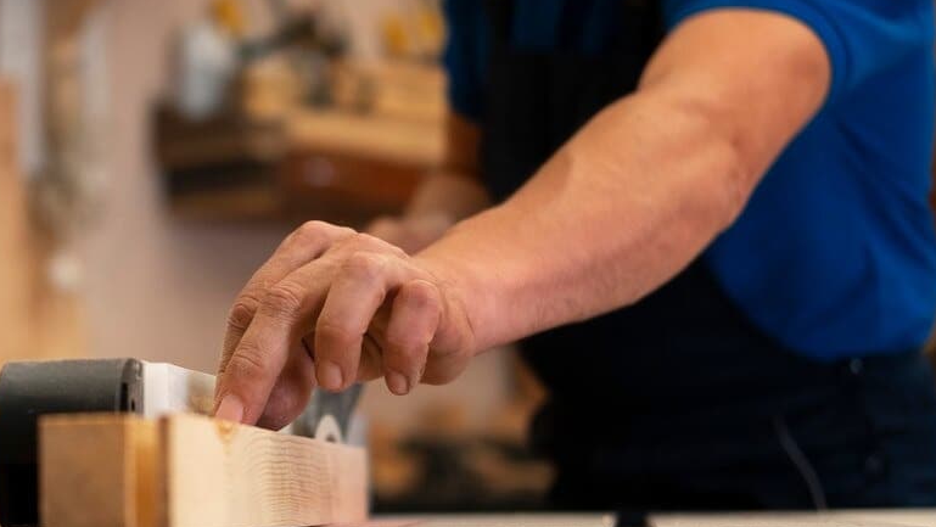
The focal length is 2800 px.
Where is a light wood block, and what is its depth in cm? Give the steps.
Location: (190, 478)
Endpoints: (41, 475), (364, 482)
Apparent span = √((364 − 41)² + (482 − 475)²) = 323 px
Real span ≈ 20.3 cm
Depth = focal length × real span / apparent span = 2800 × 20.3 / 323 = 176.0 cm
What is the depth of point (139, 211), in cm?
460.4
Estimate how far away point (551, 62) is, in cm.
283.5
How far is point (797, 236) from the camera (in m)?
2.617
